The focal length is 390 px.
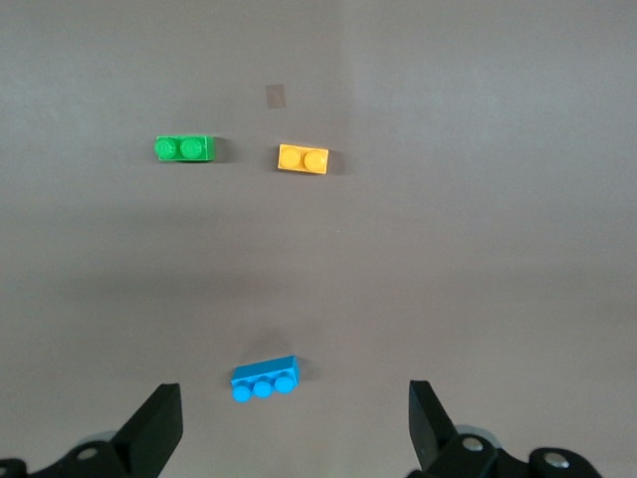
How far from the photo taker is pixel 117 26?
0.49 metres

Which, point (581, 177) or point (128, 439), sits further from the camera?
point (581, 177)

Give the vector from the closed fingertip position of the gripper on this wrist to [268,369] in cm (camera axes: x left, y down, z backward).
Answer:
(7.0, 12.7, -41.2)

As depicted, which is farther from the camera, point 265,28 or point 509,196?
point 509,196

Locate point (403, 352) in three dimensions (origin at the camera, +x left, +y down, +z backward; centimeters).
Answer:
(-12.8, 17.0, -60.2)

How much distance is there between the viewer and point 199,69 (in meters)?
0.50

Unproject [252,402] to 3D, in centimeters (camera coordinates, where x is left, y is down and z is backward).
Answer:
(11.2, 25.7, -62.0)

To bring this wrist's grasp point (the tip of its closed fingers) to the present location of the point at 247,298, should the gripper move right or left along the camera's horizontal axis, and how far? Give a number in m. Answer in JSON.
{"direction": "left", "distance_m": 0.101}

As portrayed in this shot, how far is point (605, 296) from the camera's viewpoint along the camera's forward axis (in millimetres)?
584

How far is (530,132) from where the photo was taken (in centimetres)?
52.6

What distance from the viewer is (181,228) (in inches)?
21.70

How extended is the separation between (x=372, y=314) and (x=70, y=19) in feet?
1.85

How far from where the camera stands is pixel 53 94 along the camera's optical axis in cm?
50.5

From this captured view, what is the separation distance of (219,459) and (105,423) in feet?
0.64

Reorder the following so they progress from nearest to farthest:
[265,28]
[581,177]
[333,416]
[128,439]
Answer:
1. [128,439]
2. [265,28]
3. [581,177]
4. [333,416]

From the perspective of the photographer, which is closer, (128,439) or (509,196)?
(128,439)

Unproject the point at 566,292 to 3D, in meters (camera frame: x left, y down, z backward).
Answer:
(-0.372, 0.074, -0.581)

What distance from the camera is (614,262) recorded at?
57.0cm

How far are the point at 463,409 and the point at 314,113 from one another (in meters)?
0.52

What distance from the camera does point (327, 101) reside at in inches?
20.20

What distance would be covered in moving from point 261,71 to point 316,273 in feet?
0.94

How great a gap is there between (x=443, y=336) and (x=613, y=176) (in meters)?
0.33

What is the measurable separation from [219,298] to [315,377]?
0.20 metres

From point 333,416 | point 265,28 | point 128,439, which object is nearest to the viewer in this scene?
point 128,439

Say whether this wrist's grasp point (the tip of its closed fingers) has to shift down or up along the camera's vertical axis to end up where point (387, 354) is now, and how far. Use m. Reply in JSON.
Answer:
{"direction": "down", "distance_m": 0.111}

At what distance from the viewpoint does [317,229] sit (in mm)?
554

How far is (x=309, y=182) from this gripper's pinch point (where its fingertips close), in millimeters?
402
